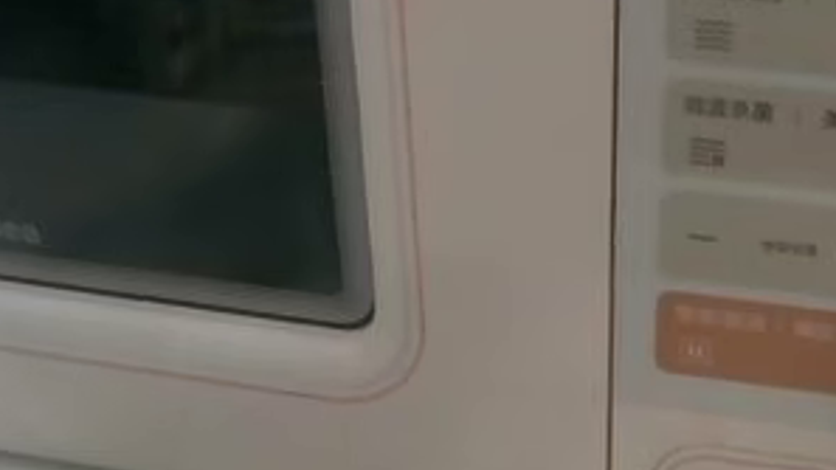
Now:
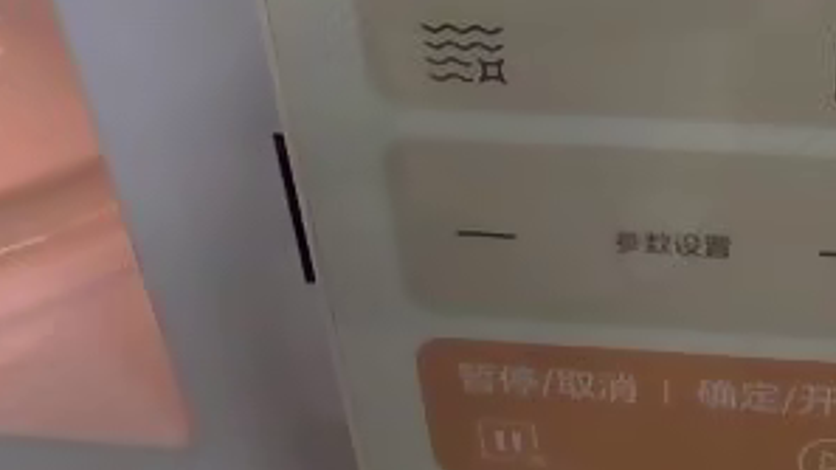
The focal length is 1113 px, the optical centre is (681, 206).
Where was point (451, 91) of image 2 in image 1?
[698, 169]
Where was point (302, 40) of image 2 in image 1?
[634, 141]
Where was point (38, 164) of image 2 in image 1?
hidden
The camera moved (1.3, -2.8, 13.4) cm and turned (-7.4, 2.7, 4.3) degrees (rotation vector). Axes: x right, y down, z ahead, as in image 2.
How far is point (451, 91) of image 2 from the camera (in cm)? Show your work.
Same point in image 1: (698, 169)
Lens distortion: small
With the camera's turn undone = (698, 169) rotated by (7.4, -2.7, -4.3) degrees = (637, 25)
Disparity in x = 637 - 451 = 186 px
Pixels from centre = 637 - 681 = -44 px
Depth = (focal length * move right - pixels from centre * move ahead) / disparity = (1113 * 1.3 - (-44) * 13.4) / 186 = (1446.9 - (-589.6)) / 186 = 2036.5 / 186 = 10.9 cm
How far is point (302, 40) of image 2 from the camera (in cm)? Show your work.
Same point in image 1: (634, 141)
Lens distortion: small
With the camera's turn undone = (634, 141) rotated by (7.4, -2.7, -4.3) degrees = (570, 0)
Disparity in x = 570 - 302 = 268 px
Pixels from centre = 570 - 681 = -111 px
Depth = (focal length * move right - pixels from centre * move ahead) / disparity = (1113 * 1.3 - (-111) * 13.4) / 268 = (1446.9 - (-1487.4)) / 268 = 2934.3 / 268 = 10.9 cm
